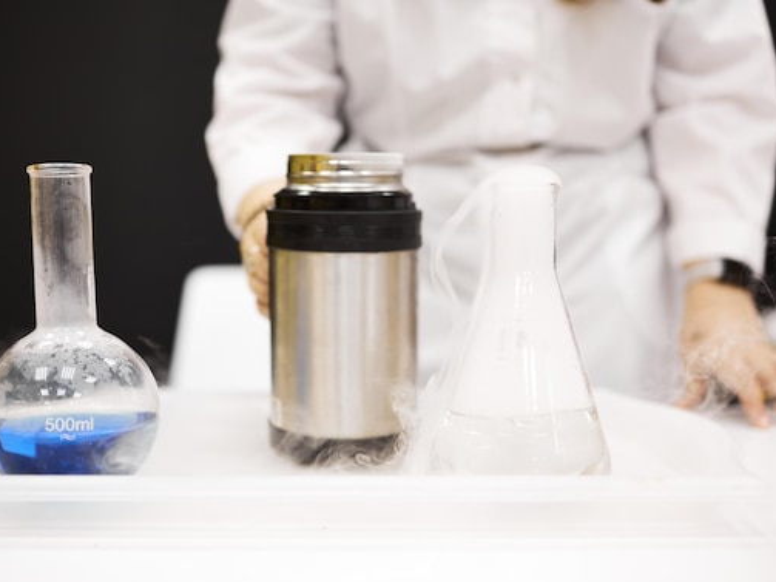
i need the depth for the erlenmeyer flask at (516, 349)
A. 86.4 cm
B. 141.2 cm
A. 86.4 cm
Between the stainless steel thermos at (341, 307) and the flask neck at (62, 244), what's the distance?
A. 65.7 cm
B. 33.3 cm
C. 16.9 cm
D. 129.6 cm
C. 16.9 cm
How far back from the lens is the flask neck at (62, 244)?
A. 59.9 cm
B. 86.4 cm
B. 86.4 cm
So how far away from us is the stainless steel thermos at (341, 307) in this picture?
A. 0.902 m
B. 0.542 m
A. 0.902 m
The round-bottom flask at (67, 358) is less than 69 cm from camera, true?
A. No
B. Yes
A. No
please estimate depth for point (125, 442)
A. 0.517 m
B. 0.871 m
B. 0.871 m
